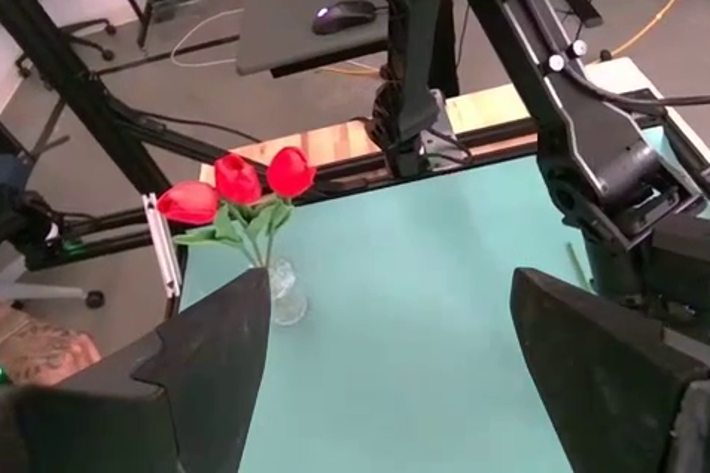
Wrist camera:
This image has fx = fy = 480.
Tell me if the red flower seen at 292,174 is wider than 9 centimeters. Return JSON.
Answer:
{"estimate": false}
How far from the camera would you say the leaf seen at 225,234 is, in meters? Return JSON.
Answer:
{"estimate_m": 0.434}
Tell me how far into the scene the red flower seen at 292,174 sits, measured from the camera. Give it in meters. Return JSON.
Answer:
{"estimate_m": 0.364}
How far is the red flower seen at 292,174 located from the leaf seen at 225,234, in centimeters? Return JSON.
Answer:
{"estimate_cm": 11.0}
